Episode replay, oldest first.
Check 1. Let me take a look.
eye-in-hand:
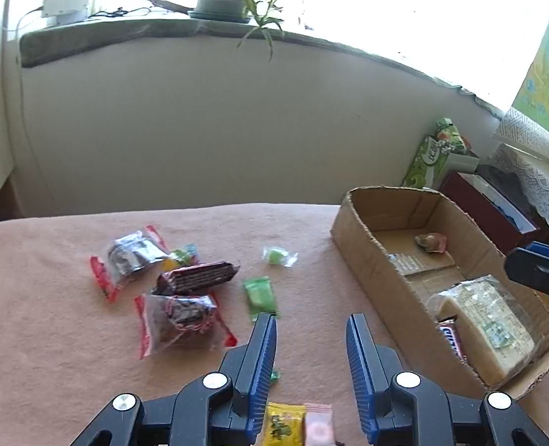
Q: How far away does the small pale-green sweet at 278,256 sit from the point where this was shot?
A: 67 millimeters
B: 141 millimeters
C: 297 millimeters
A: C: 297 millimeters
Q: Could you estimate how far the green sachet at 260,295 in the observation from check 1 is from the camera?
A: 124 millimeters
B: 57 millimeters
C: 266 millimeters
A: C: 266 millimeters
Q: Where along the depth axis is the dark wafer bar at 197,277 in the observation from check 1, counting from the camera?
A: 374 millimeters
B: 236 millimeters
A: B: 236 millimeters
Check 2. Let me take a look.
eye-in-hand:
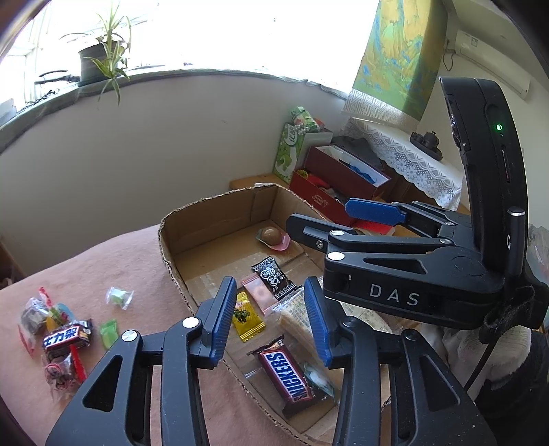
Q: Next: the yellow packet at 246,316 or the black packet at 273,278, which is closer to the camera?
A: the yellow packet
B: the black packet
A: A: the yellow packet
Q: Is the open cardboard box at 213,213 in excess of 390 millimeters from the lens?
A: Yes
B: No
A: B: No
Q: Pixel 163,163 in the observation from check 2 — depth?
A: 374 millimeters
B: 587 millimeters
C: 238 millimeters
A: B: 587 millimeters
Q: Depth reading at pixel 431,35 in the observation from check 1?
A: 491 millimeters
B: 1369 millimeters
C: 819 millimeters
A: B: 1369 millimeters
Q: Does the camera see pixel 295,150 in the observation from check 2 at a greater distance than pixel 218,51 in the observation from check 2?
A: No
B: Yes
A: A: No
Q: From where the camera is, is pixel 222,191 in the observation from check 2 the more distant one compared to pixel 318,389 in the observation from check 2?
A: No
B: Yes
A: B: Yes
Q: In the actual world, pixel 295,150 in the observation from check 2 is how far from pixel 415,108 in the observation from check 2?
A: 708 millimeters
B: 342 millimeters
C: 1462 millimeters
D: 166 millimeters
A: C: 1462 millimeters
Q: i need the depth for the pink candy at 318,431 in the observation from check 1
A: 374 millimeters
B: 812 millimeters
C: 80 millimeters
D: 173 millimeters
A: D: 173 millimeters
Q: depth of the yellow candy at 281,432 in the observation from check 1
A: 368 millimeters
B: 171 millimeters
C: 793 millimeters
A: B: 171 millimeters
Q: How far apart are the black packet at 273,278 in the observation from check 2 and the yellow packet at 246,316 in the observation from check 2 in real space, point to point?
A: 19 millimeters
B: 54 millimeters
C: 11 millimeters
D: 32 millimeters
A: B: 54 millimeters
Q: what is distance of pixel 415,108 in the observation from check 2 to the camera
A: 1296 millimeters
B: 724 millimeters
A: A: 1296 millimeters
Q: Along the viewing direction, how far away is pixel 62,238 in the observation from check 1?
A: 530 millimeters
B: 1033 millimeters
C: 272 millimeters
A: C: 272 millimeters
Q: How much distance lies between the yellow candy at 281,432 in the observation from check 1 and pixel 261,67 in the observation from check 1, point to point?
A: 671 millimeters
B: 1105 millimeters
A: A: 671 millimeters
